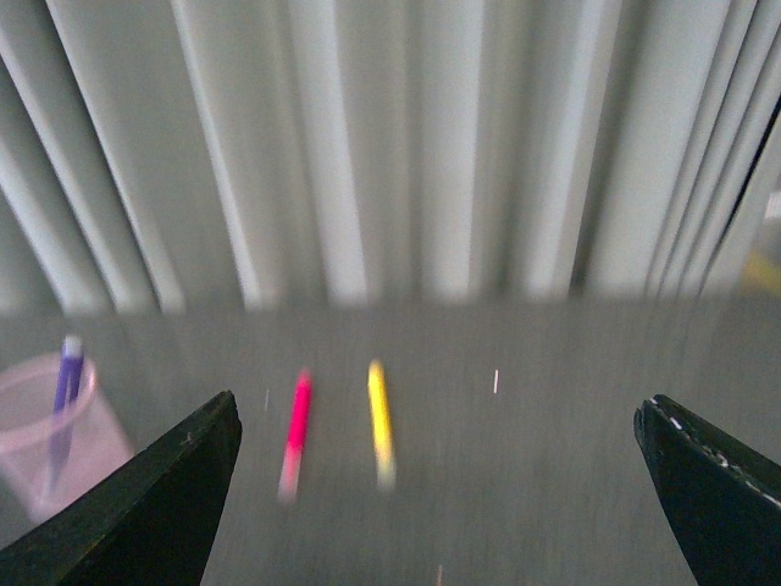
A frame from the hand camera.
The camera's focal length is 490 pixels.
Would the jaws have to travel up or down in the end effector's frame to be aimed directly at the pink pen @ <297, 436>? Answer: down
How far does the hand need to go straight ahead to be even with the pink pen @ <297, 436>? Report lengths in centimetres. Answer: 25
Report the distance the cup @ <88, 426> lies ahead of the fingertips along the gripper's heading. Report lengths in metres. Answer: 0.21
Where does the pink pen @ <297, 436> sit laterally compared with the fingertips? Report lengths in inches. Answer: left: 4
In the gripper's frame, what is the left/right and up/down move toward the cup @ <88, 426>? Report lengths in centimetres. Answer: left: 25, down: 21
